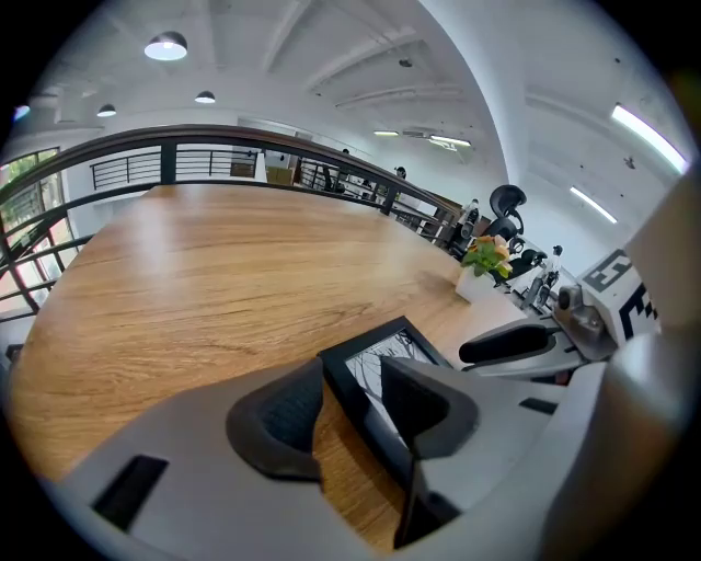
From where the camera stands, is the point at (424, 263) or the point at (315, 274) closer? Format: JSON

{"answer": "point at (315, 274)"}

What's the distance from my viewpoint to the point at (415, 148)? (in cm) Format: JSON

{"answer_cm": 420.5}

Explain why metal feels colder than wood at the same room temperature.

Metal conducts heat away from your skin faster than wood does.

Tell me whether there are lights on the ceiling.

Yes, there are several lights on the ceiling.

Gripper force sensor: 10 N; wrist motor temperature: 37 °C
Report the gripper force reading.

The gripper force is 10 N.

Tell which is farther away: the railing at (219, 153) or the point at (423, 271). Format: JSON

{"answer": "railing at (219, 153)"}

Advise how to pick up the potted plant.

Grip the pot gently and keep it upright.

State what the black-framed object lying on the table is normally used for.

Displaying a picture.

